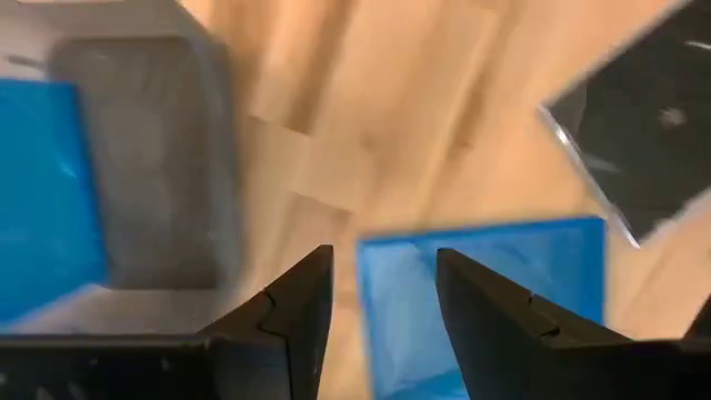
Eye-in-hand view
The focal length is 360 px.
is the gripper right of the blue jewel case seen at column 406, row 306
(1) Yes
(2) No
2
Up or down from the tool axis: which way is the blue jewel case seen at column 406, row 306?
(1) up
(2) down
2
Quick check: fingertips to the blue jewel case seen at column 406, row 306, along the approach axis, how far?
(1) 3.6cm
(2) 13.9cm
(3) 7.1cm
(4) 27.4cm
2
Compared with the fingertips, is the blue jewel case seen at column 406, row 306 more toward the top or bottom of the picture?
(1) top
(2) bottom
2
